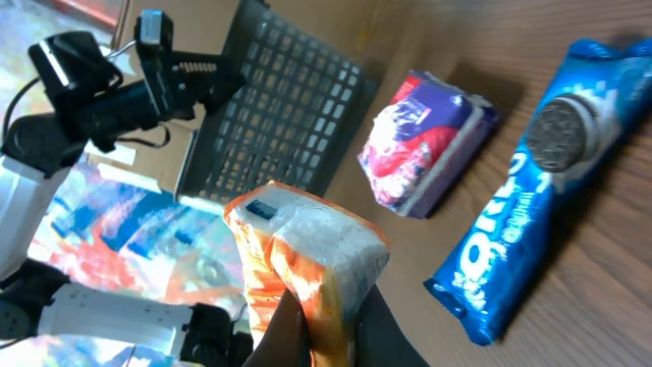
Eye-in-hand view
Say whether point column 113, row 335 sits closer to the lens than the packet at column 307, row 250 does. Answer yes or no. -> No.
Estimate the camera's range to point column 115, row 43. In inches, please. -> Looking through the camera, point column 115, row 43 is about 33.8in away.
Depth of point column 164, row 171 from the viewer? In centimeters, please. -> Looking through the camera, point column 164, row 171 is about 101.7cm away.
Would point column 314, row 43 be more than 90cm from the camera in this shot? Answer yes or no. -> No.
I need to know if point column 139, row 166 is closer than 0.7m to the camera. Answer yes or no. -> No.
